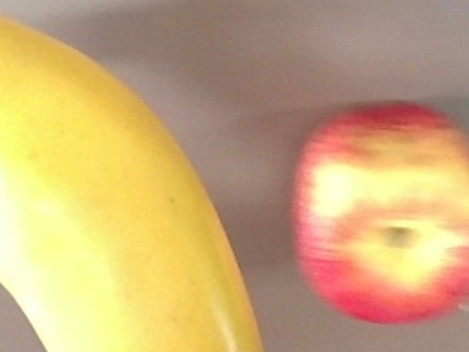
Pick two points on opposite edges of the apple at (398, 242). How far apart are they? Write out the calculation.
Actual span: about 7.7 cm
Edge pixels: (398, 103), (398, 321)
Span in pixels = 321 - 103 = 218 px
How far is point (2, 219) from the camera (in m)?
0.112
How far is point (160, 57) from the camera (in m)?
0.268
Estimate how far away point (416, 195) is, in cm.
22.4
